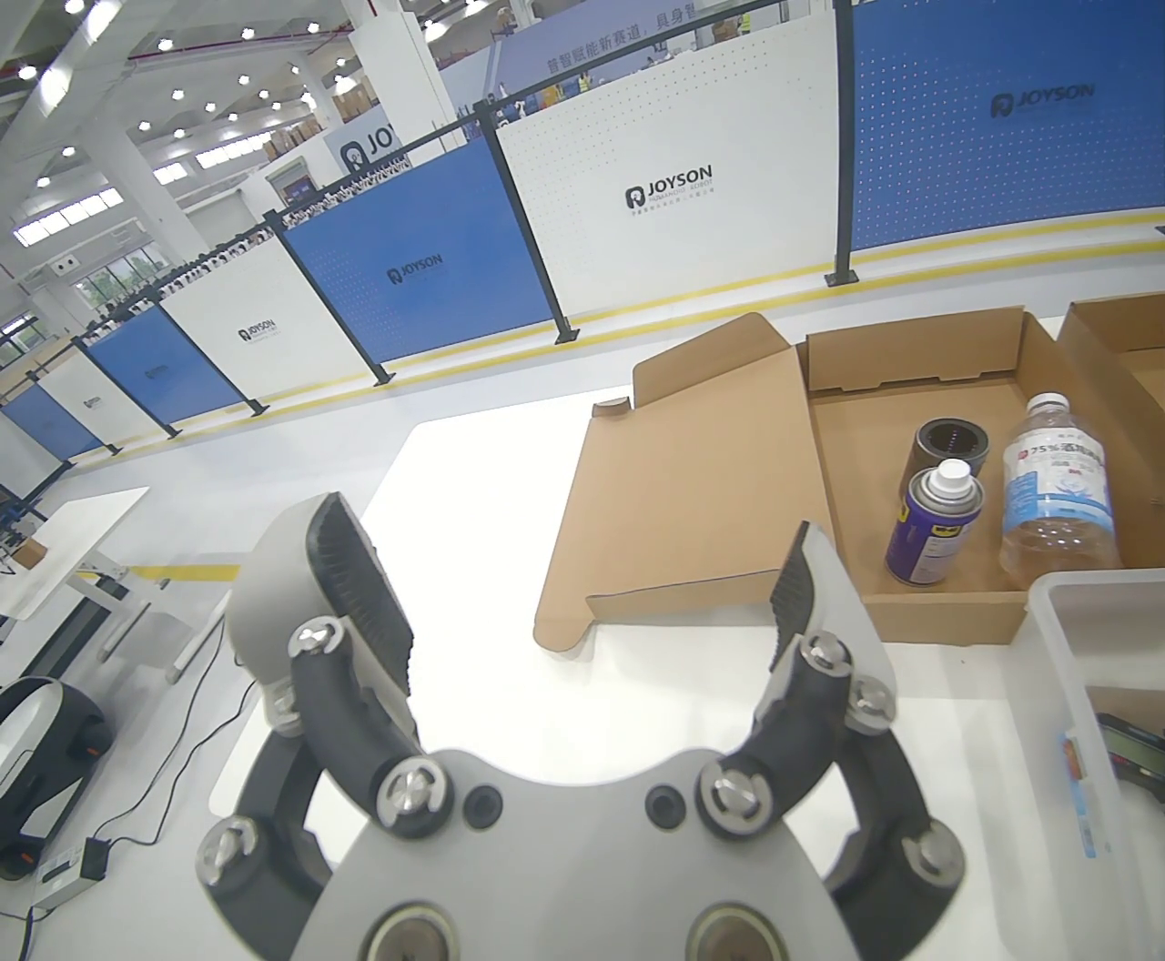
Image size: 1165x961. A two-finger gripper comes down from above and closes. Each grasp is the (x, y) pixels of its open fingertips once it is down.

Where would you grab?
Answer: [[872, 482], [1018, 528]]

